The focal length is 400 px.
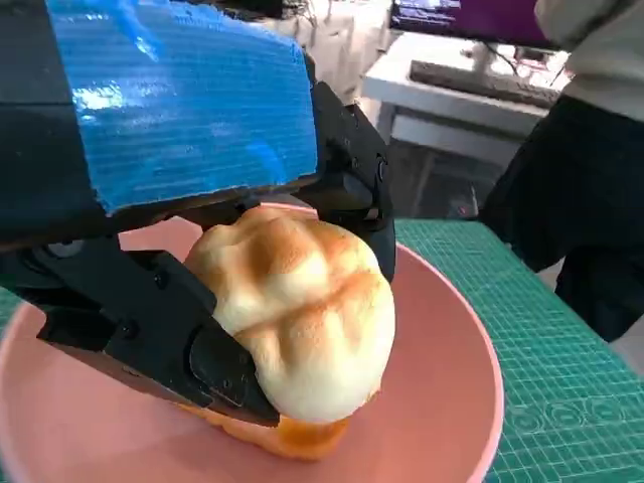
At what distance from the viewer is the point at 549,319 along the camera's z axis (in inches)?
13.81

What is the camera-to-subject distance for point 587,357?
31.6cm

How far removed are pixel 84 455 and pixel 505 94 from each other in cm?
102.3

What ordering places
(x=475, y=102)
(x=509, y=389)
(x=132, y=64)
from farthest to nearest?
(x=475, y=102), (x=509, y=389), (x=132, y=64)

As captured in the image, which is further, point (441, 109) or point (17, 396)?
point (441, 109)

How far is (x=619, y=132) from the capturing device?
0.466 meters

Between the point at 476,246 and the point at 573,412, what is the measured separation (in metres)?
0.209

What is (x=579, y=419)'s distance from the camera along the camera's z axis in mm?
263

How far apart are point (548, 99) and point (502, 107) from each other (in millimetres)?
135

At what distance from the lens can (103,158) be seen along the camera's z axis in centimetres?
5.4

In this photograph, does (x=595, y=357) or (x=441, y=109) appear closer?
(x=595, y=357)

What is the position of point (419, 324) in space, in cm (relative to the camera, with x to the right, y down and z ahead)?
(5.5, 4.5, 22.2)

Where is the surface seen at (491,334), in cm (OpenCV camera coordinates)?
(14.0, 7.4, 32.1)

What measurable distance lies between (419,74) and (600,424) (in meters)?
0.851

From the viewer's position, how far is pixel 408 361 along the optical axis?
0.216m

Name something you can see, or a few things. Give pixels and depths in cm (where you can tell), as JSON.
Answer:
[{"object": "roll", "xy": [303, 303]}, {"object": "orange bread", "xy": [282, 438], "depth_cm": 17.6}]

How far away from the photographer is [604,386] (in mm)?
292

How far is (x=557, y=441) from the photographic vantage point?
24.6 cm
